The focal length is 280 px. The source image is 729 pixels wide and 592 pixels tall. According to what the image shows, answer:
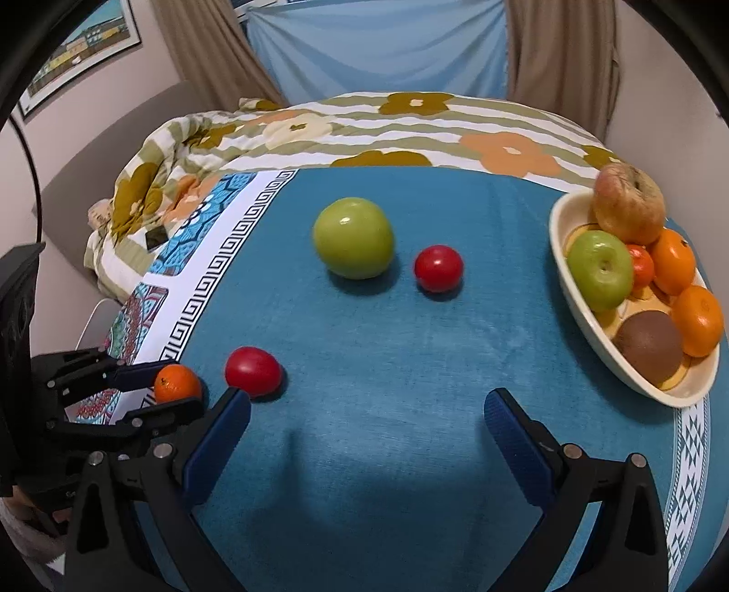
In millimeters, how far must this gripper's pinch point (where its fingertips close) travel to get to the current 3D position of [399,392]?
29

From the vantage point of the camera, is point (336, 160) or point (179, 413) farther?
point (336, 160)

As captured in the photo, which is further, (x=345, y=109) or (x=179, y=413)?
(x=345, y=109)

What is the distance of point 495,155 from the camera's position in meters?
0.58

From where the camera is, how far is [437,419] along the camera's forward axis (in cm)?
13.9

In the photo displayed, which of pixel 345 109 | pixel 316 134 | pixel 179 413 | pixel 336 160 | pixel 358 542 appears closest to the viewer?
pixel 358 542

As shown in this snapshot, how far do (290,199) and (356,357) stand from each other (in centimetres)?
19.2

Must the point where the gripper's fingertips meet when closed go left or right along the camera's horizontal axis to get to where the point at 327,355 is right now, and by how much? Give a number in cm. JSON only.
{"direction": "left", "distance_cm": 2.4}

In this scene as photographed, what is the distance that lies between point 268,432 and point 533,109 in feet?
4.03

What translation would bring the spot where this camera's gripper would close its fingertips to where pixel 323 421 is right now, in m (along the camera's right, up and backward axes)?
(-0.024, -0.025, -0.018)

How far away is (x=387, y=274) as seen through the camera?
195 mm

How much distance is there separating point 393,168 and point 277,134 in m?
0.78

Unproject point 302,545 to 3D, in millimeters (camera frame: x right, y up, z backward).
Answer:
(-33, -126, -108)

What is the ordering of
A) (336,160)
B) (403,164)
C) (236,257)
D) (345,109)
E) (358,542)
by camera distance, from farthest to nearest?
(345,109)
(336,160)
(403,164)
(236,257)
(358,542)

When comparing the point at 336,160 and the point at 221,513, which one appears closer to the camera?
the point at 221,513

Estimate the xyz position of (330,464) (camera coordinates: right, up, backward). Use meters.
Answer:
(-0.018, -0.082, -0.134)

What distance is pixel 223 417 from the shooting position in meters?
0.08

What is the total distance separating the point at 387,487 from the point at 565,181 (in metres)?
0.75

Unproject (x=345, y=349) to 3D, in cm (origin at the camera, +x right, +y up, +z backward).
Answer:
(-1.2, -2.3, -17.0)

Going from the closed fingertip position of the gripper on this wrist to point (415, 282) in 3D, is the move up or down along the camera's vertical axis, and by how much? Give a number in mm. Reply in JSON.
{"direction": "up", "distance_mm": 56}

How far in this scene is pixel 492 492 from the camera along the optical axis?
0.365 feet

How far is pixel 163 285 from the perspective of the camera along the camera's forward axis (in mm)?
234

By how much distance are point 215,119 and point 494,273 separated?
1.46 meters

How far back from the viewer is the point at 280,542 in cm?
11.0

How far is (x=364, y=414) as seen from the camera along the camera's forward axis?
146 millimetres

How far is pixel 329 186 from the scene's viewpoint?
27.1 cm

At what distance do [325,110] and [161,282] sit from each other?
0.99 m
